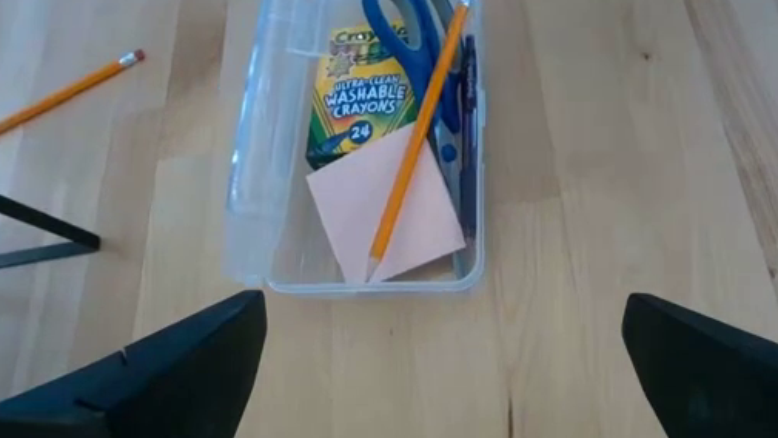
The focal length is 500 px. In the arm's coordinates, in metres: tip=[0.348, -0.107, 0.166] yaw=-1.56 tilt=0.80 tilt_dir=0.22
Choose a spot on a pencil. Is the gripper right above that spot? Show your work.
Pencil: at (100, 76)
Spot straight below the gripper: (487, 403)
Error right in the image: about -0.303 m
Error up in the image: about 0.270 m
Image right, in the arm's axes = (cos(yaw), sin(yaw)) = (cos(-1.56), sin(-1.56)) = (0.011, -1.000)
Image up, in the arm's axes = (-sin(yaw), cos(yaw)) = (1.000, 0.011)
Move = error right * image right + error up * image up = -0.303 * (0.011, -1.000) + 0.270 * (1.000, 0.011) = (0.267, 0.306) m
Target = tip + move = (0.348, -0.107) + (0.267, 0.306) = (0.615, 0.199) m
Length of the move = sqrt(0.267^2 + 0.306^2) = 0.406 m
Lined up (within 0.02 m)? 0.406 >= 0.02, so no
